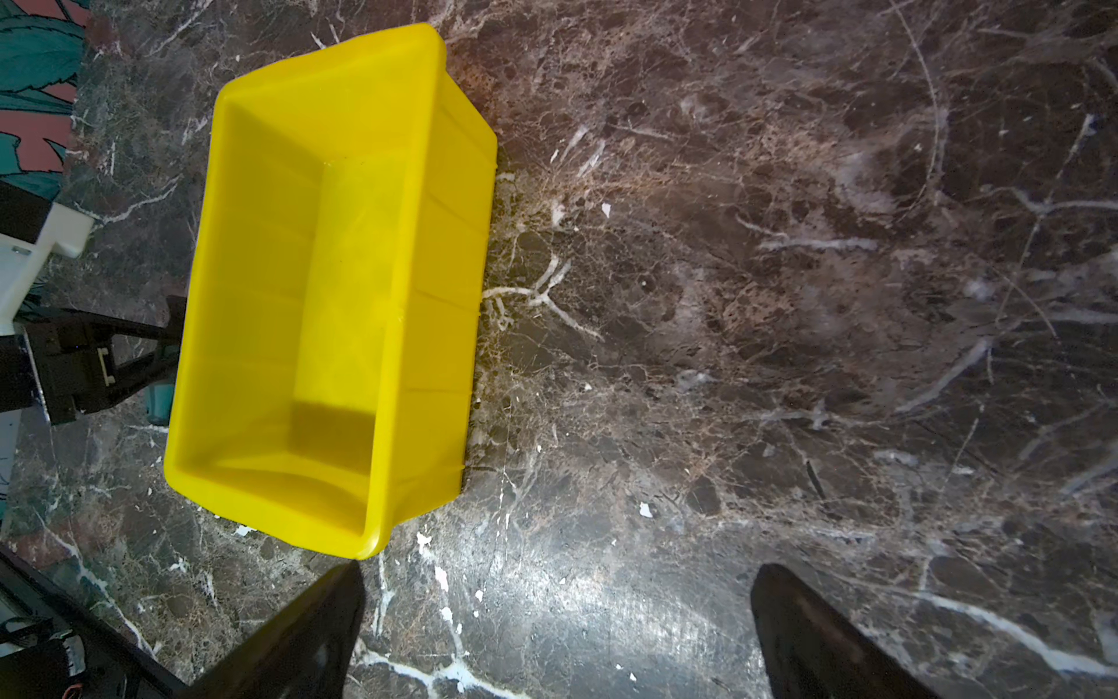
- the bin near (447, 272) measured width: 17.1 centimeters.
